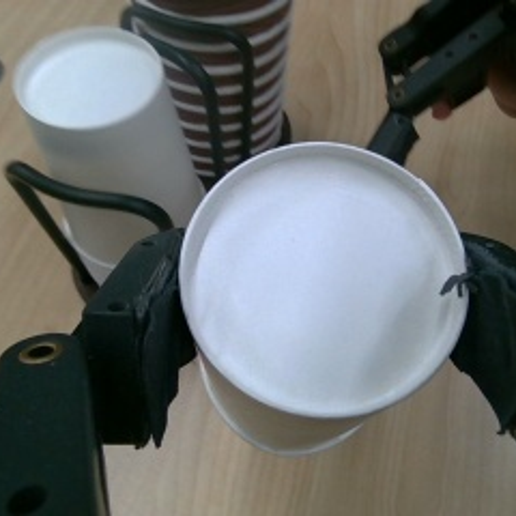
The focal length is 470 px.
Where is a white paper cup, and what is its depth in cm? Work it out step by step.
Position in the image: (323, 252)
Edges: (238, 169), (394, 403)
Apparent size = √((394 − 238)² + (403 − 169)²) = 281 px
Real size ≈ 5.2 cm
Distance from the camera = focal length × real size ÷ apparent size = 470 × 5.2 ÷ 281 = 8.7 cm
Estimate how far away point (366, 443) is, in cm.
25.0
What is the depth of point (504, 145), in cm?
35.3
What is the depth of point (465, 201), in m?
0.327
